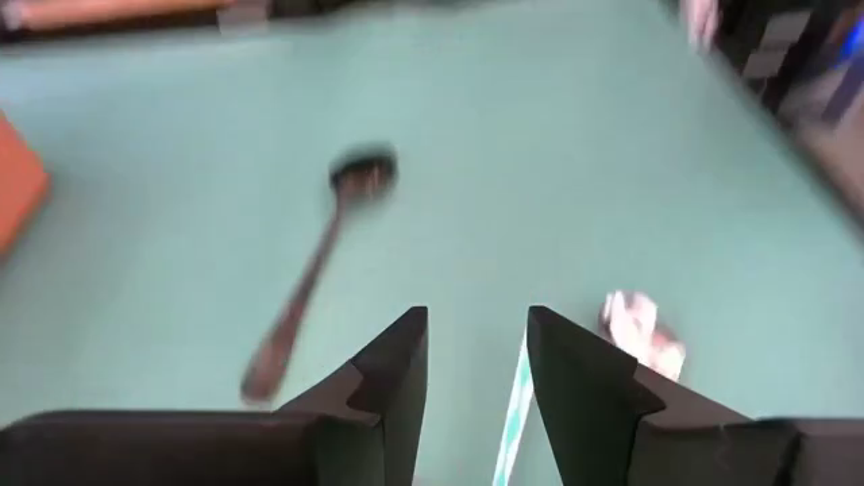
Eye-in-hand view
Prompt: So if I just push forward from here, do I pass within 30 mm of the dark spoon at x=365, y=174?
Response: No.

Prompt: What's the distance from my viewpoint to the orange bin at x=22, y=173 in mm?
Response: 321 mm.

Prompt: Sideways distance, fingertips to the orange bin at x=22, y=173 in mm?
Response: 318 mm left.

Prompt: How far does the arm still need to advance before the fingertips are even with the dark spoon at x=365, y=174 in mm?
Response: 216 mm.

